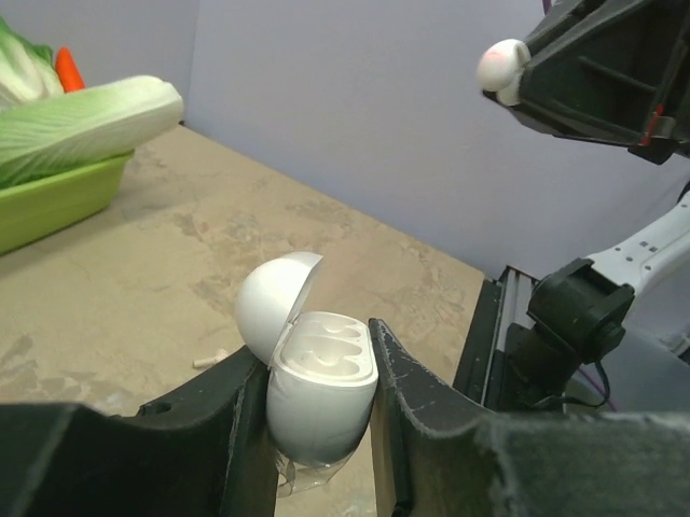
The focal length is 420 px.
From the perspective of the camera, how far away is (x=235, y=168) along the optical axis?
75.4 cm

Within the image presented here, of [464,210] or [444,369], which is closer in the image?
[444,369]

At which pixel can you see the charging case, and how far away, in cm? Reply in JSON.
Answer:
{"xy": [320, 404], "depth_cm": 8.4}

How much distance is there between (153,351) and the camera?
0.37 metres

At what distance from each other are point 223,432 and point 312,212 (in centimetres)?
64.8

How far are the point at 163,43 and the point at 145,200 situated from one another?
15.04 inches

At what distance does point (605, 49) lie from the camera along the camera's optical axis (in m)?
0.18

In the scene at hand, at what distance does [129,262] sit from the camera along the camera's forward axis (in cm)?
45.4

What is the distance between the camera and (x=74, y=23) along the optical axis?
2.019 feet

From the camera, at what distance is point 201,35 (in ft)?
2.69

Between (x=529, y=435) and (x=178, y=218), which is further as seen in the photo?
(x=178, y=218)

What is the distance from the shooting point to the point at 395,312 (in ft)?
1.75

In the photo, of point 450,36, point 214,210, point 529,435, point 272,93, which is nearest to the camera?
point 529,435

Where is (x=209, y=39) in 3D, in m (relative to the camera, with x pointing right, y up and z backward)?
(-0.279, 0.437, -0.816)

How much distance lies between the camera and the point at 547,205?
686mm

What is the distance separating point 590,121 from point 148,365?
35.9 cm

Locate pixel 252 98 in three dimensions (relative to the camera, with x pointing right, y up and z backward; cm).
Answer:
(-19.5, 32.2, -82.3)
